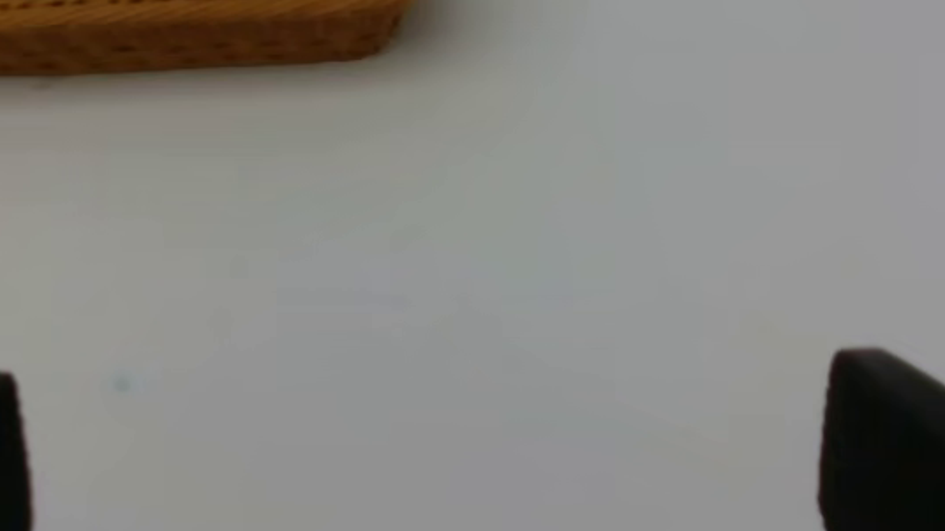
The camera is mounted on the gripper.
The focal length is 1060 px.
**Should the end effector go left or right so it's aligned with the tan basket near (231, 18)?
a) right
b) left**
b) left

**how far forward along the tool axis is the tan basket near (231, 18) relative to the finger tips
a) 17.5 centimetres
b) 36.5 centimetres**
b) 36.5 centimetres

